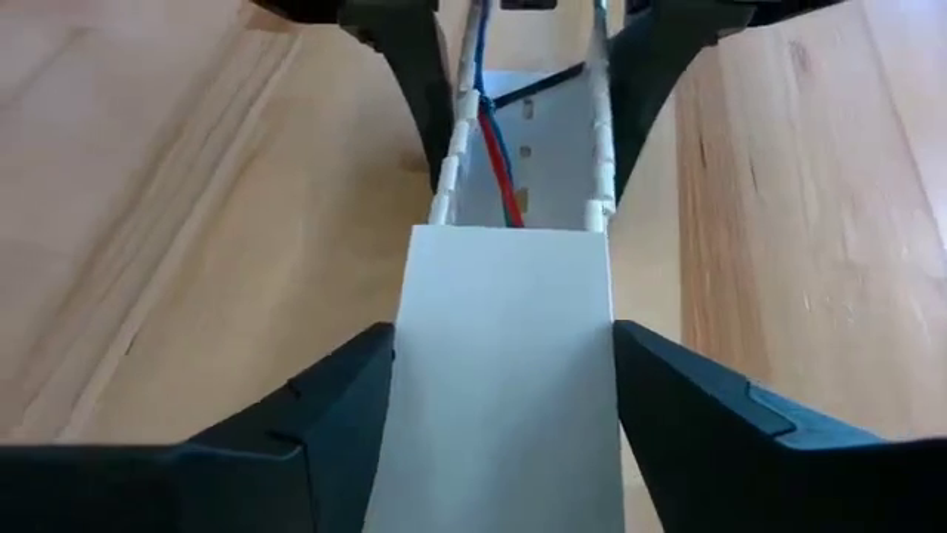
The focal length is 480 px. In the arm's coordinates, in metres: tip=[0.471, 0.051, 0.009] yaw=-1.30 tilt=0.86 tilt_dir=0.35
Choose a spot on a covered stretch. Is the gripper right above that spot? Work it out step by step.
Covered stretch: at (503, 369)
Going straight down, the gripper lands at: (515, 349)
Gap right in the image ≈ -0.002 m
Gap up in the image ≈ -0.008 m
Image right, in the arm's axes = (cos(yaw), sin(yaw)) = (cos(-1.30), sin(-1.30)) = (0.267, -0.964)
Image up, in the arm's axes = (-sin(yaw), cos(yaw)) = (0.964, 0.267)
Move = gap right × image right + gap up × image up = -0.002 × (0.267, -0.964) + (-0.008) × (0.964, 0.267) = (-0.008, 0.000) m
Target = tip + move = (0.471, 0.051) + (-0.008, 0.000) = (0.463, 0.051) m
Distance to move = √((-0.008)² + 0.000²) = 0.008 m
Lined up (within 0.02 m)? 0.008 < 0.02, so yes
